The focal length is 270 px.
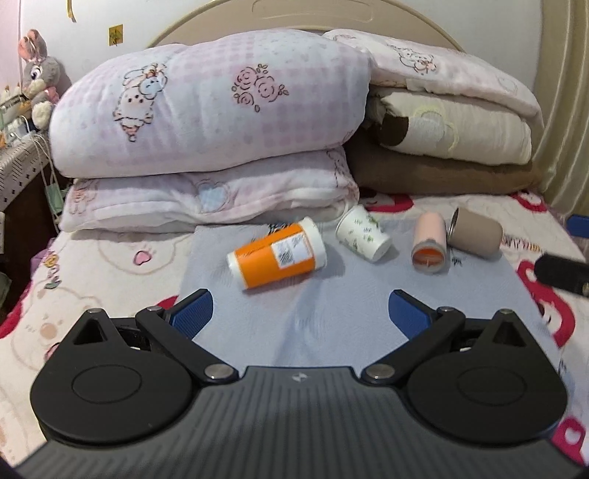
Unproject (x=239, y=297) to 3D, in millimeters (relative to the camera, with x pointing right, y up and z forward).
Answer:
(-87, -105, 401)

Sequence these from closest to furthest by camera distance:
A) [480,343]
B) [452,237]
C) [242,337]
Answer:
[480,343] < [242,337] < [452,237]

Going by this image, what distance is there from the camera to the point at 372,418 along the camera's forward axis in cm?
4.5

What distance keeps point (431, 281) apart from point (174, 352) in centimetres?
43.9

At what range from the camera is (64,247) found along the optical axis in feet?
1.508

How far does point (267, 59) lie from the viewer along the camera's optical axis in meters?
0.372

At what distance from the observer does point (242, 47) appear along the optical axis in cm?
38.6

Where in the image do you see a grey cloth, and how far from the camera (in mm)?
[331, 324], 364 mm

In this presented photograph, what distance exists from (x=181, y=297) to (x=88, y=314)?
348 mm

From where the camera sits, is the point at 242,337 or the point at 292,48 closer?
the point at 242,337

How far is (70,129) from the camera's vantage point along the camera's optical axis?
346 mm

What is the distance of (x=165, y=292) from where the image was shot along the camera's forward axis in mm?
421

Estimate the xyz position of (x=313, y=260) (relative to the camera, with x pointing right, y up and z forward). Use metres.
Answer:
(0.023, -0.046, 0.393)

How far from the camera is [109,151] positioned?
0.379m

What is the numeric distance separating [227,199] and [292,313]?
9.39 inches

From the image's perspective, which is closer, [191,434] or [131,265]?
[191,434]

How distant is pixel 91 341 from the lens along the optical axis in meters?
0.073

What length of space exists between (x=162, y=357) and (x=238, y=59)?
434mm
